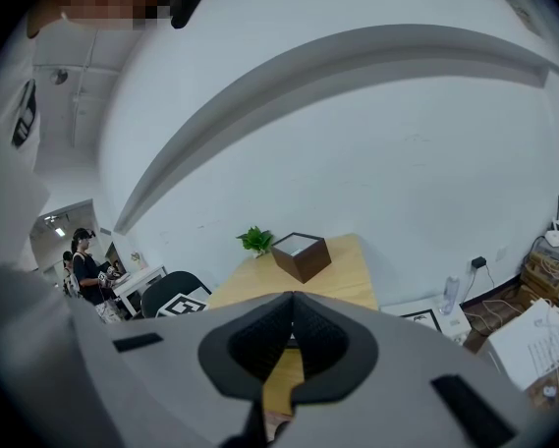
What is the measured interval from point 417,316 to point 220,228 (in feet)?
4.025

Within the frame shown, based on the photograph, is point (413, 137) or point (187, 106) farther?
point (187, 106)

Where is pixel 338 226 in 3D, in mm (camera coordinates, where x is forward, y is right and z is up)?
(648, 271, -12)

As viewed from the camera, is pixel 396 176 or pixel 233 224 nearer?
pixel 396 176

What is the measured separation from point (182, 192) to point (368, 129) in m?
1.187

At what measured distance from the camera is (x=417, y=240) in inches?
20.50

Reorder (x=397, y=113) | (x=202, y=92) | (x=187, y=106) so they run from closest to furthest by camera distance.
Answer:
(x=397, y=113) < (x=202, y=92) < (x=187, y=106)

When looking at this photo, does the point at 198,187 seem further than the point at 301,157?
Yes

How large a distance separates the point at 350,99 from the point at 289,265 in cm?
70.1

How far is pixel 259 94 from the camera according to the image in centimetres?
57.5

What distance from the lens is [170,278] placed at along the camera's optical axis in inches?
37.63

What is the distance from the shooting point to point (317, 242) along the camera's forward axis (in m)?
0.463

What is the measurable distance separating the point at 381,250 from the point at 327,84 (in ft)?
2.595

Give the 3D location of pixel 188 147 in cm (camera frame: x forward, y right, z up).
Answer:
(83.5, -60.7, 49.1)

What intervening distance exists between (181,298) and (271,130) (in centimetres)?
70.4

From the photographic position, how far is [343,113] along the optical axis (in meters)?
0.488

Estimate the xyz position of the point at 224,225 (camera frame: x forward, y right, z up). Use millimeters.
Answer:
(905, -344, -10)

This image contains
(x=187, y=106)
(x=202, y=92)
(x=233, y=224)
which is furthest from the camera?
(x=233, y=224)

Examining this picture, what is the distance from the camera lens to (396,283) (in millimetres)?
616

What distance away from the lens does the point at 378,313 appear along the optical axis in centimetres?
6.6

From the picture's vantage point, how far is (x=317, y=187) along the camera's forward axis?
0.629 m

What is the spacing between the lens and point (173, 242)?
123.0cm
